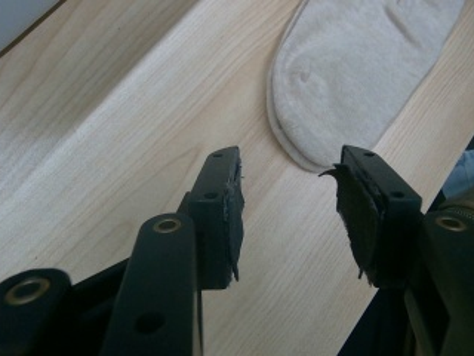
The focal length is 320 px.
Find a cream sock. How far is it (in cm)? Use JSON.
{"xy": [359, 52], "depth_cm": 19.1}
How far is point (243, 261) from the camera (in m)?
0.16
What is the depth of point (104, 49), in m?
0.16
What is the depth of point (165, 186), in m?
0.16
